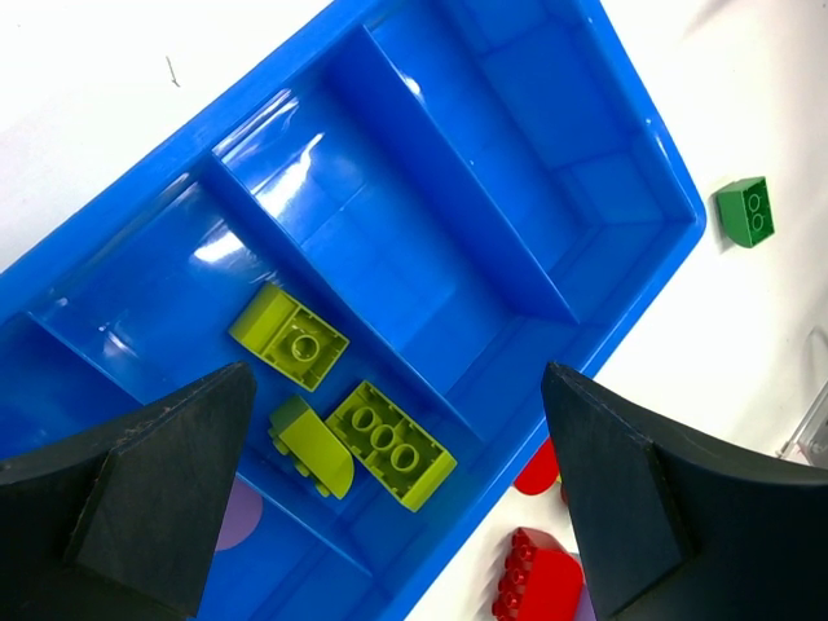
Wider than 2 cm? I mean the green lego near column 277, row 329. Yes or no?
Yes
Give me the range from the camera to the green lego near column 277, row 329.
23.8 cm
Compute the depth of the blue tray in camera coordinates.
24.4 cm
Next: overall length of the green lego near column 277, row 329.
4.9 cm
